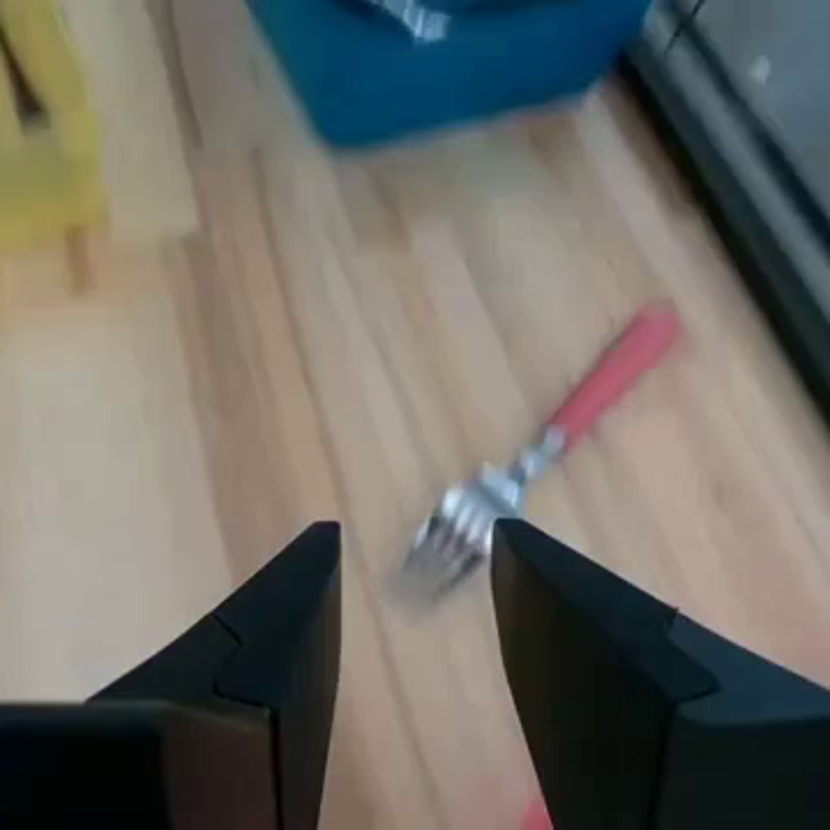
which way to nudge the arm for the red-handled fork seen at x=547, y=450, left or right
Right.
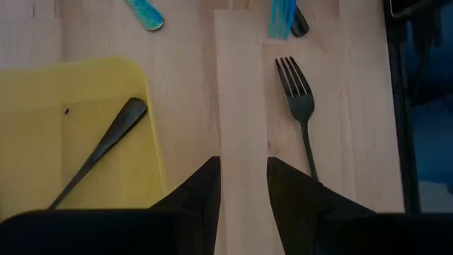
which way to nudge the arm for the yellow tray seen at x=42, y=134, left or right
Left.
